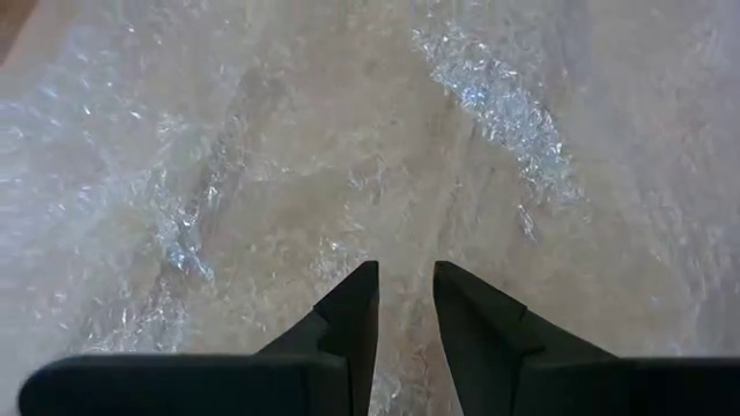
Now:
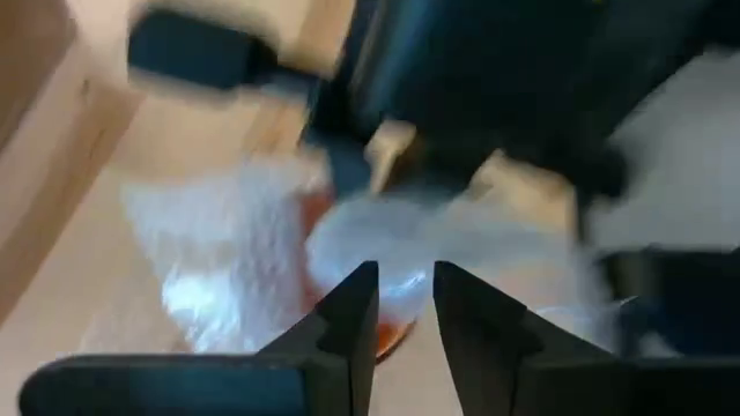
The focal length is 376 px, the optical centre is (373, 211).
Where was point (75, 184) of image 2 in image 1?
out of view
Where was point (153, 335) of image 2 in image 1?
[215, 48]
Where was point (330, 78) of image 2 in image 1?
moved
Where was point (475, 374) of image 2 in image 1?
on the gripper
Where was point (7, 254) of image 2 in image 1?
out of view
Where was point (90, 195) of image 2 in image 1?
out of view
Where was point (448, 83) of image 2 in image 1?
moved
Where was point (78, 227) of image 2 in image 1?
out of view
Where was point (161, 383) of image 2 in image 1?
on the gripper
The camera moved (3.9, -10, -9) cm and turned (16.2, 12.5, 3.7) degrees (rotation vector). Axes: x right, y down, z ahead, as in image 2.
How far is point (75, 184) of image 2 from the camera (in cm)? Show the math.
Match in image 1: out of view, so can't triangulate
Depth ~ 27.0 cm
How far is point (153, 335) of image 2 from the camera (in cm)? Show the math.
Match in image 1: (215, 48)
Lens distortion: small
With the camera's turn undone = (215, 48) rotated by (-16.2, -12.5, -3.7) degrees = (117, 165)
Shift in y = 165 - 335 = -170 px
Pixels from centre = 165 - 211 = -46 px
Depth = (focal length * move down - pixels from centre * move ahead) / shift = (376 * (-10) - (-46) * (-9)) / (-170) = (-3760 - 414) / (-170) = -4174 / (-170) = 24.6 cm
